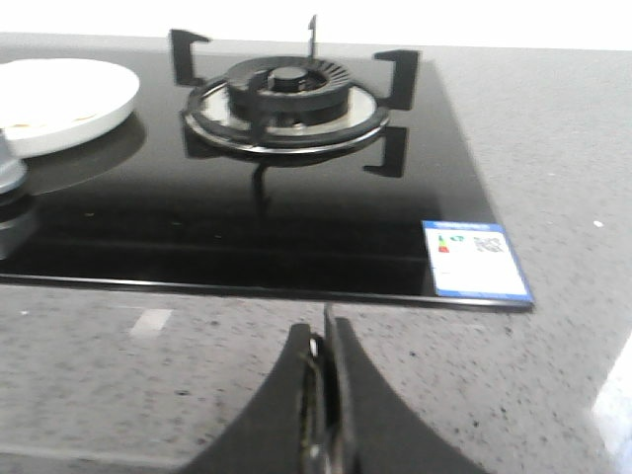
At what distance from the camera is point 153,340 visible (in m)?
0.223

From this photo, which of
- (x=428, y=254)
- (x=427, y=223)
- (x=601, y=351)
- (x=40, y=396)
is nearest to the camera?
(x=40, y=396)

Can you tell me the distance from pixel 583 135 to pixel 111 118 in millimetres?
391

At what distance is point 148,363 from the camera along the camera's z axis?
21.2 centimetres

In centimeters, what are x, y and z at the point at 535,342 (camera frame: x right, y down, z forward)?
(10.3, 5.4, 22.7)

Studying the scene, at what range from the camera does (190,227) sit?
0.950 ft

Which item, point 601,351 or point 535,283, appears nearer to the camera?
point 601,351

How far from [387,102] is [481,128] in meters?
0.086

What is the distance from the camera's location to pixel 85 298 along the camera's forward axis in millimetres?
244

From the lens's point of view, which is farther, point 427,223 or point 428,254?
point 427,223

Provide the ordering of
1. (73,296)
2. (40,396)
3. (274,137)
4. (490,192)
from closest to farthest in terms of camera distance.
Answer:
(40,396) < (73,296) < (490,192) < (274,137)

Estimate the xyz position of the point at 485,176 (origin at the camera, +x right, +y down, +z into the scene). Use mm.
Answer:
(126, -36, 358)

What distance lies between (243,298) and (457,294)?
107 millimetres

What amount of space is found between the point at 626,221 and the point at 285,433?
320 millimetres

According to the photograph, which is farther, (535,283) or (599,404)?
(535,283)

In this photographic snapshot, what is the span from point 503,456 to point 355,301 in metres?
0.093

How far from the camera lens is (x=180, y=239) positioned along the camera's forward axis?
27.9 centimetres

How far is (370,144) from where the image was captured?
387mm

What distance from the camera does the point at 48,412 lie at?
19.1cm

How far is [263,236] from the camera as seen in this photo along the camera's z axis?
0.930 ft

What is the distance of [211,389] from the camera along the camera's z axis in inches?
7.94

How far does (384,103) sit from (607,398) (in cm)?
29.2

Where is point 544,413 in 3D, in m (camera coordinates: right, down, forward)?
(0.093, 0.075, 0.196)
